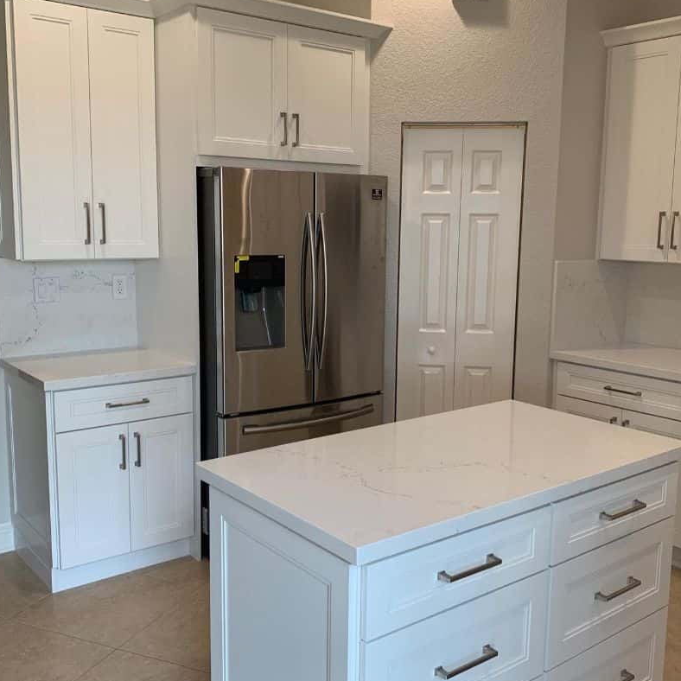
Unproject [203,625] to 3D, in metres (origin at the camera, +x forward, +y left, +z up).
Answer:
(3.00, 0.53, -1.10)

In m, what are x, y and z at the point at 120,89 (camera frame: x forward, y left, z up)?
(3.40, 0.96, 1.10)

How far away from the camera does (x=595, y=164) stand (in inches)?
152

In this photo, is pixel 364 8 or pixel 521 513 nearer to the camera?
pixel 521 513

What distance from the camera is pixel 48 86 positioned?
3.22 metres

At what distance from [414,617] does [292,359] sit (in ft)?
6.51

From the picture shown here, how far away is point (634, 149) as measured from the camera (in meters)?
3.75

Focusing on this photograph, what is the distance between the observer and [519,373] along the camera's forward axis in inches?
153

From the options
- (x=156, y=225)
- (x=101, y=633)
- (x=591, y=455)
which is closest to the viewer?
(x=591, y=455)

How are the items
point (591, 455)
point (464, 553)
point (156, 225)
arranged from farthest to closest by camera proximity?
point (156, 225), point (591, 455), point (464, 553)

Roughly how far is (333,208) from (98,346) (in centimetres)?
134

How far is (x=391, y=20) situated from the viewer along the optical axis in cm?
379

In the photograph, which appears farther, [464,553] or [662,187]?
[662,187]

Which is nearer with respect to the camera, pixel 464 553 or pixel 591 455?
pixel 464 553

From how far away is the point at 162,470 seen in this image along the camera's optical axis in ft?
11.3

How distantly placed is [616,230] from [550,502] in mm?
2350

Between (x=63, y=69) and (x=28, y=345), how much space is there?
1.24m

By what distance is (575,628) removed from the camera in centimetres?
203

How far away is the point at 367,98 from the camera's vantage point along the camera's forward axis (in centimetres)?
386

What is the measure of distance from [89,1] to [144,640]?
8.48 ft

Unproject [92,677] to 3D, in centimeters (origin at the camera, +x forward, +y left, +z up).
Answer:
(267, 85, -115)

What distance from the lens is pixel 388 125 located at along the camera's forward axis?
3.85 metres

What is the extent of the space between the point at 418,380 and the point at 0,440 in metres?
2.04
